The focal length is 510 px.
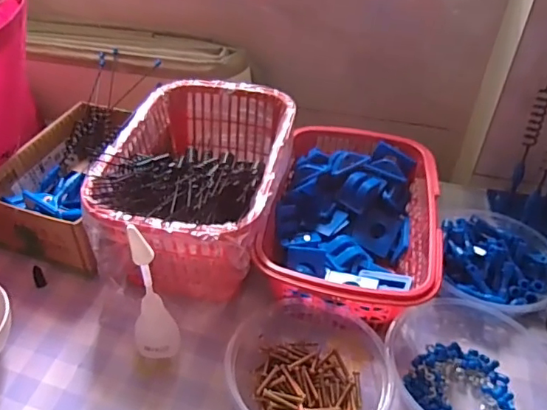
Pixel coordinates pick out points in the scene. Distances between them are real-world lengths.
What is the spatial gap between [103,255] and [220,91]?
0.22 meters

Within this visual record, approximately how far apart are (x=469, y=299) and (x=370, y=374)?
0.11 meters

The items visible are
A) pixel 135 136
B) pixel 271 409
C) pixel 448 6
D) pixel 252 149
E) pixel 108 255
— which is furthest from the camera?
pixel 448 6

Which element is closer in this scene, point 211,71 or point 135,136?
point 135,136

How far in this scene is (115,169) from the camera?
0.44 meters

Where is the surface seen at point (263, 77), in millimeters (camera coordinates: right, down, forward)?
(-18, -185, 733)

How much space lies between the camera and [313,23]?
0.76 metres

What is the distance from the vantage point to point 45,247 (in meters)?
0.46

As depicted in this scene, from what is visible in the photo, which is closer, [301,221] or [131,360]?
[131,360]

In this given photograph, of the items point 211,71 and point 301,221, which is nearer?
point 301,221

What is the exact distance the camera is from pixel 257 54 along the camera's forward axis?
0.75m

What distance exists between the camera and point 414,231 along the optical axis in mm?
484

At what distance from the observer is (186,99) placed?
1.806 feet

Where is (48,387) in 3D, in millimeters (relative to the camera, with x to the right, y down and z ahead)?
(-180, 145, 394)

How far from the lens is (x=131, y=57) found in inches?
23.48

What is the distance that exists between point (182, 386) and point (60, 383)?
0.10 metres

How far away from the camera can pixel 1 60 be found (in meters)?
0.38

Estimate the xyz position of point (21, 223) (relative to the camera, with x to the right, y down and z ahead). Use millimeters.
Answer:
(-234, 17, 449)

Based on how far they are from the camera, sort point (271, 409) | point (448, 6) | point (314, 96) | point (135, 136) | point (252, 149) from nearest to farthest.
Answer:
point (271, 409)
point (135, 136)
point (252, 149)
point (314, 96)
point (448, 6)

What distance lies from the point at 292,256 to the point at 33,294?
244 millimetres

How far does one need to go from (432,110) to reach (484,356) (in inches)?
14.93

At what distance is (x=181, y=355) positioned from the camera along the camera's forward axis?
423mm

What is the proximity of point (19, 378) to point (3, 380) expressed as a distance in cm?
1.3
